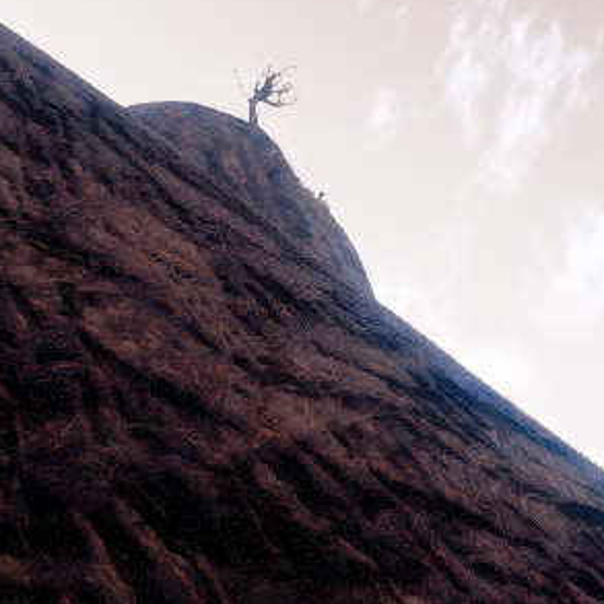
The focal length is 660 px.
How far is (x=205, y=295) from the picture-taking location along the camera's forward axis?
26.7ft

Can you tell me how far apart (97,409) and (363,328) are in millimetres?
5003

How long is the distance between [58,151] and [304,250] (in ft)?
16.4

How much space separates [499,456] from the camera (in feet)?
26.9

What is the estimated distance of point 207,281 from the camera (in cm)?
848

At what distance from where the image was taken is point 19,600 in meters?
3.87

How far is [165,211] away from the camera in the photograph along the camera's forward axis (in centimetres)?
961

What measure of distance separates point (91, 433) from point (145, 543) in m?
1.01

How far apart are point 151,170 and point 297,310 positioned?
3.63m

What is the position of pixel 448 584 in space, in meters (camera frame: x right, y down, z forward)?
(1.19, 2.17, 5.65)

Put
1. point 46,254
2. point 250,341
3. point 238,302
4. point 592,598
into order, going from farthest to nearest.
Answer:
point 238,302 → point 250,341 → point 46,254 → point 592,598

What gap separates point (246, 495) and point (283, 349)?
260 centimetres

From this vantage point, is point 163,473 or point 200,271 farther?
point 200,271

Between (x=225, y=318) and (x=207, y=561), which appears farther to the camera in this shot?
(x=225, y=318)

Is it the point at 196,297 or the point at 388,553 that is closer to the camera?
the point at 388,553

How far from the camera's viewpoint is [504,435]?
29.3 feet

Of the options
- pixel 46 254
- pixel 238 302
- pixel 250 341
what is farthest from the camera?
pixel 238 302

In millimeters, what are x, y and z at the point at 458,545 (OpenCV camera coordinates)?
(1395, 2061, 6160)

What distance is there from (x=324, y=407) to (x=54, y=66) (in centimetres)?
918

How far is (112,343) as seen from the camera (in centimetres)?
642

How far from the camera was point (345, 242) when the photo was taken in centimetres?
3091

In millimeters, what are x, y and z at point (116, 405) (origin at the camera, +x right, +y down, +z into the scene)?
(-1489, 783, 5734)

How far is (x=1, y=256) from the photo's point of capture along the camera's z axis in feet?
21.4
